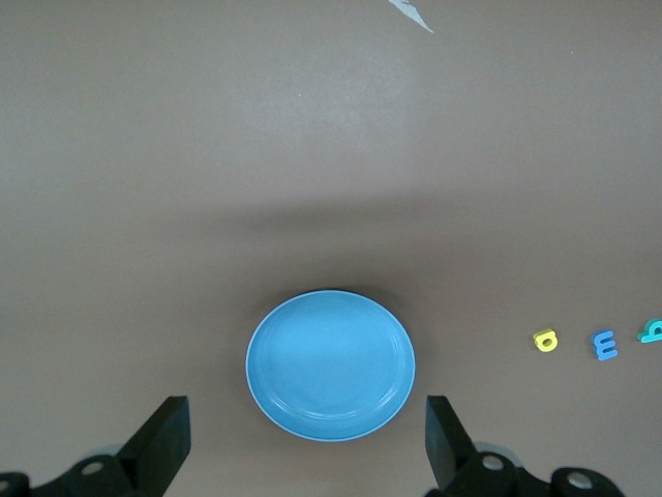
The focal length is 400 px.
Seen from the camera, point (180,80) lies at a depth of 41.5 cm.
The distance between the camera and point (393,450) comes out to 52.5 cm.
The direct distance between point (393,450) and point (571,320) works out to 27.8 cm.
